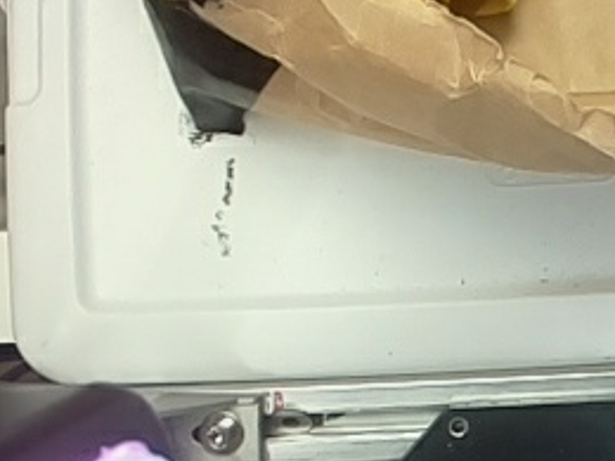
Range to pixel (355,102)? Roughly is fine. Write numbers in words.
One hundred eighty-eight millimetres
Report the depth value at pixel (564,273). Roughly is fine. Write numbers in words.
Two hundred seventy-five millimetres
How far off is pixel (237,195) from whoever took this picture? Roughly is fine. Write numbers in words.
Two hundred ninety-nine millimetres
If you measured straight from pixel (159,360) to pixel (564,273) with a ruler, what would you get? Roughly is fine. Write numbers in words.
One hundred fifty-two millimetres
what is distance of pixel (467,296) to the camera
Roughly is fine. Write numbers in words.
Two hundred eighty-two millimetres
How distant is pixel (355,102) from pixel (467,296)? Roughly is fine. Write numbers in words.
One hundred eighteen millimetres
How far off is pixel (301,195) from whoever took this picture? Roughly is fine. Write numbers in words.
Two hundred ninety-four millimetres
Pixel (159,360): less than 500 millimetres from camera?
Yes
